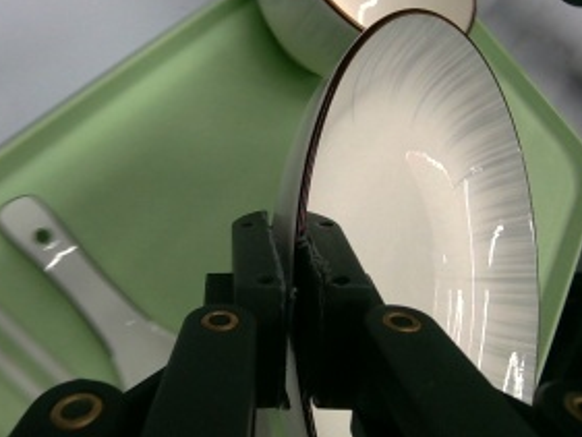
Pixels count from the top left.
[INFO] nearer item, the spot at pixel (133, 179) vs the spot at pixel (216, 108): the spot at pixel (133, 179)
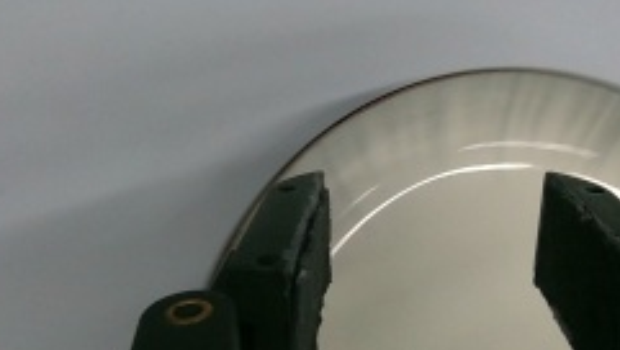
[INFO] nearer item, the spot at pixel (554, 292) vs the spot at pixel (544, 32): the spot at pixel (554, 292)
